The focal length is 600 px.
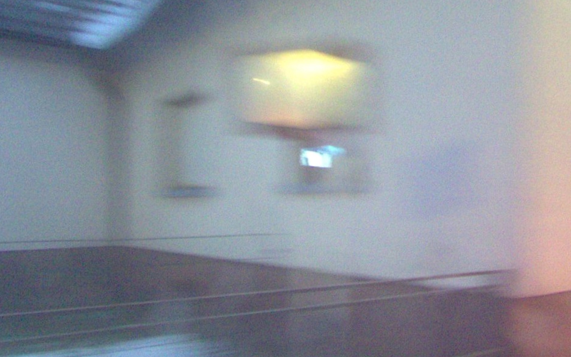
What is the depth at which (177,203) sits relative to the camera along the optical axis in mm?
9314

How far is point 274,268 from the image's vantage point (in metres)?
7.06

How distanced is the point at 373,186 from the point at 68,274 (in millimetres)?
5430

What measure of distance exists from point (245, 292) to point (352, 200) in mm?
2363

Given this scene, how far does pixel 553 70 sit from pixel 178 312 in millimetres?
6378

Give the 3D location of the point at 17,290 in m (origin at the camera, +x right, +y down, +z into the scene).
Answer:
(-4.25, 1.76, 10.32)

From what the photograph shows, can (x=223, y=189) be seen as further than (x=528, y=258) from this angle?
Yes

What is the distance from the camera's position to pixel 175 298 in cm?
934

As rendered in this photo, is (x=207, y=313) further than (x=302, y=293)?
Yes

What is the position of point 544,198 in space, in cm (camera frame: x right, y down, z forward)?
(187, 13, 418)

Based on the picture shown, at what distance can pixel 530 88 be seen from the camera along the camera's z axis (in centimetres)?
418

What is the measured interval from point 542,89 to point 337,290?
2.82 metres

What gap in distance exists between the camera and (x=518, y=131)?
13.9ft

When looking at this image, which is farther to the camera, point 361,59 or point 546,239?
point 546,239

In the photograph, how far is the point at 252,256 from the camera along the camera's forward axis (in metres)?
7.36

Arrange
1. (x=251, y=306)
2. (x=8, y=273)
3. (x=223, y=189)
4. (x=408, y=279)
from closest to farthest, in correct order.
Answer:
(x=408, y=279), (x=251, y=306), (x=223, y=189), (x=8, y=273)

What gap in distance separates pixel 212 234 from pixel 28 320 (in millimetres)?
3033

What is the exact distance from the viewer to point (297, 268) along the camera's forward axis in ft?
21.7

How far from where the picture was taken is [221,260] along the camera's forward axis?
322 inches

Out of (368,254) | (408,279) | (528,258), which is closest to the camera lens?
(528,258)

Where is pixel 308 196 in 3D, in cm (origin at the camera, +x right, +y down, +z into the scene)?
(26, 19, 646)

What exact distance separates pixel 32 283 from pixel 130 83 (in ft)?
29.1

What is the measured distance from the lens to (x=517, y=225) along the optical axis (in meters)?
4.22
